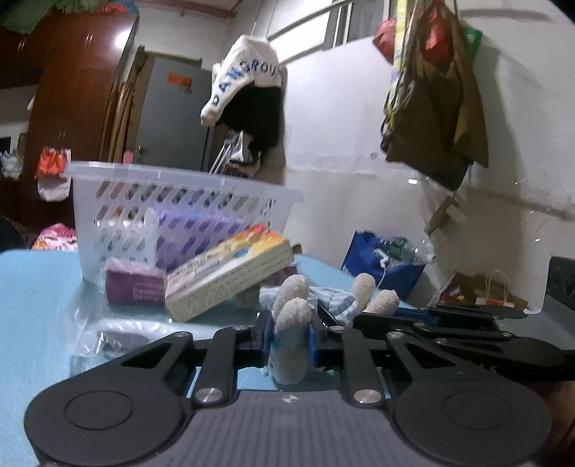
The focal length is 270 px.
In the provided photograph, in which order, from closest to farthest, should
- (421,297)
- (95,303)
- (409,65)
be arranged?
(95,303) → (409,65) → (421,297)

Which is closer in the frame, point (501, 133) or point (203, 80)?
point (501, 133)

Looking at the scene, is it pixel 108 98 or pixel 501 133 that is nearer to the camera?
pixel 501 133

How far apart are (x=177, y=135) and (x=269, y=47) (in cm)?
150.7

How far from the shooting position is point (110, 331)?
0.166 metres

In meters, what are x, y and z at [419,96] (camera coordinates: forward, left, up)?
(0.502, -0.314, 0.381)

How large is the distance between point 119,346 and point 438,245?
807 millimetres

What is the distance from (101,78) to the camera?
148.1cm

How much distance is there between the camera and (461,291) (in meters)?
0.642

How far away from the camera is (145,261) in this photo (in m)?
0.263

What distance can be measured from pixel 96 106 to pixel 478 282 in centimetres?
270.5

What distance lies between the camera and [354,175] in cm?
101.3

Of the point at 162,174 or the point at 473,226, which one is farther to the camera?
the point at 473,226

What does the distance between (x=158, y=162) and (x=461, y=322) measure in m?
2.772

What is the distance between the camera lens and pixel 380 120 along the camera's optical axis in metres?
0.892

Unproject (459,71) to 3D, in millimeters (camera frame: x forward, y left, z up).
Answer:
(486, -470, 503)

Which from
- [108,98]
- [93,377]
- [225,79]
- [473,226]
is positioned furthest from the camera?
[108,98]

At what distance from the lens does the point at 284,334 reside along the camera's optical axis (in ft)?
0.461

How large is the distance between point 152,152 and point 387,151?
2.406m

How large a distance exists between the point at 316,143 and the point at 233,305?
3.607ft

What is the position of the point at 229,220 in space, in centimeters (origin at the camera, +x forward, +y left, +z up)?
(28.5, 6.3, 3.8)

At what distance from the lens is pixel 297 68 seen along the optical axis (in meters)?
1.285

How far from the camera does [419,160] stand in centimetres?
59.1
